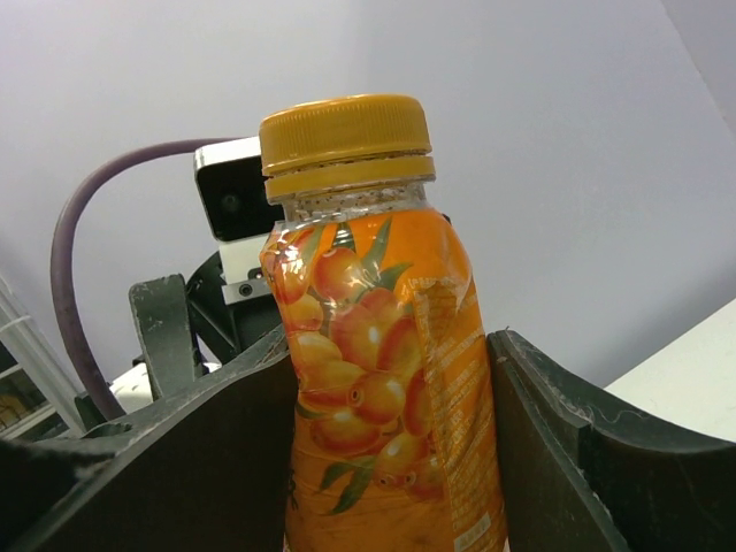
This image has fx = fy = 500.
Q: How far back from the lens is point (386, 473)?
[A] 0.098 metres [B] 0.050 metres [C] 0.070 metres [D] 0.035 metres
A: [A]
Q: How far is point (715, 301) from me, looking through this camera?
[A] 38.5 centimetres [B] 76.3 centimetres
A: [B]
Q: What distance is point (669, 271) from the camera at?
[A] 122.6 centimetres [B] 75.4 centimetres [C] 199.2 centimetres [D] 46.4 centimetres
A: [B]
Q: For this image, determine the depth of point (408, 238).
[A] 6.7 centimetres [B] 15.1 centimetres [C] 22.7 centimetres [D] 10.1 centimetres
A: [D]
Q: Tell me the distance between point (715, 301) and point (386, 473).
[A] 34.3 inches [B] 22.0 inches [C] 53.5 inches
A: [A]
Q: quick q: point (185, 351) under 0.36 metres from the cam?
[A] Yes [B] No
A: [A]
